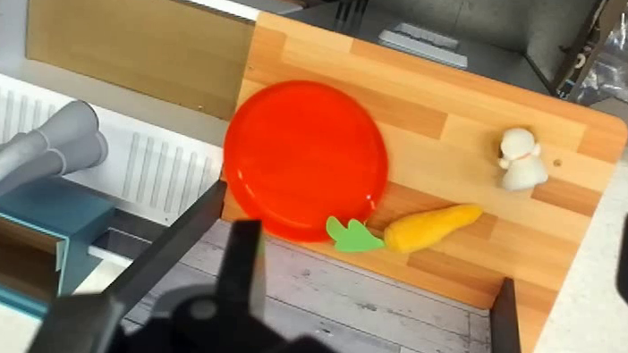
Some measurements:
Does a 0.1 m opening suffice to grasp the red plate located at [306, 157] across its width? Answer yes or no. No
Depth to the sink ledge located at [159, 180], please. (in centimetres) 77.2 cm
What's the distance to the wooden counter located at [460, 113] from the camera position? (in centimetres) 67.8 cm
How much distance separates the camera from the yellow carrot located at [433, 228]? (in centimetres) 69.3 cm
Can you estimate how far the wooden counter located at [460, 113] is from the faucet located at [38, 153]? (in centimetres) 42.9 cm
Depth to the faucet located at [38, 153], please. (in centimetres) 65.6 cm
